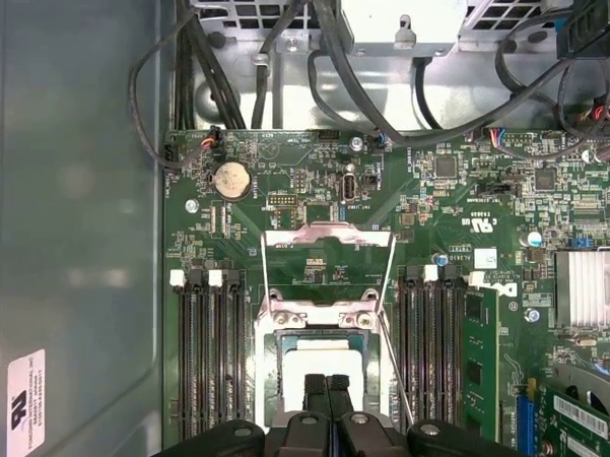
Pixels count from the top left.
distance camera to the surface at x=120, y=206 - 0.182 m
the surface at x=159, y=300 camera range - 0.224 m
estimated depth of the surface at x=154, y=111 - 0.223 m
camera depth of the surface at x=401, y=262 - 0.230 m
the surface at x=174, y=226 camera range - 0.230 m
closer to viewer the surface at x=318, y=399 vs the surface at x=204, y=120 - The surface at x=318, y=399
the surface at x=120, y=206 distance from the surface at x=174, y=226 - 0.050 m
